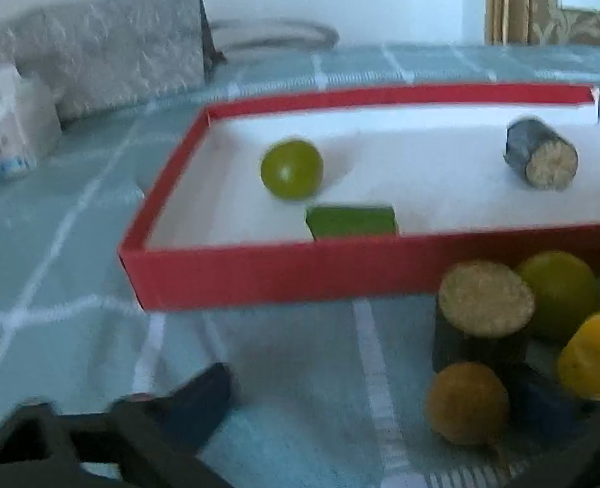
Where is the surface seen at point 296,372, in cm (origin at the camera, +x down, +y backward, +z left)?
(4.7, -17.4, 0.2)

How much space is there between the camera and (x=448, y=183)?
27.3cm

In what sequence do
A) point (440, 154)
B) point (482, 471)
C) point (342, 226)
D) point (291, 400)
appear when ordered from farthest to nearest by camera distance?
point (440, 154) → point (342, 226) → point (291, 400) → point (482, 471)

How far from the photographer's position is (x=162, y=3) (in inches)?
17.63

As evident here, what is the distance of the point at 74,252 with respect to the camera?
0.264 m

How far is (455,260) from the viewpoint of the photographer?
184 mm

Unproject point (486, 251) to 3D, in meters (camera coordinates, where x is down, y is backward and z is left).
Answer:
(0.003, -0.179, -0.073)

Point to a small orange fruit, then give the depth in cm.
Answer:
(467, 403), 12.5 cm

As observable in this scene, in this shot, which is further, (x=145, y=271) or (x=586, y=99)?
(x=586, y=99)

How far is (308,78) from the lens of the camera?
49.0cm

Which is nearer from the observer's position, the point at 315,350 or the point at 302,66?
the point at 315,350

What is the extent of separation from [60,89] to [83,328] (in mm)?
363

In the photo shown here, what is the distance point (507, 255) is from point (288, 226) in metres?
0.116

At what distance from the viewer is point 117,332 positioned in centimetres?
20.2

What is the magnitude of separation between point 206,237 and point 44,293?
0.318 feet

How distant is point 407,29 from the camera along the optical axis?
754mm

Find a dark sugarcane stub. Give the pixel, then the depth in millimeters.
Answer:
(542, 153), 248 millimeters

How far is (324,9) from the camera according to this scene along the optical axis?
2.400 ft

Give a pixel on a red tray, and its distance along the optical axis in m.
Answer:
[312, 271], 0.190 m

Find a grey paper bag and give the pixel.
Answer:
(121, 48)

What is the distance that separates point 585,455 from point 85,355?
19.2cm
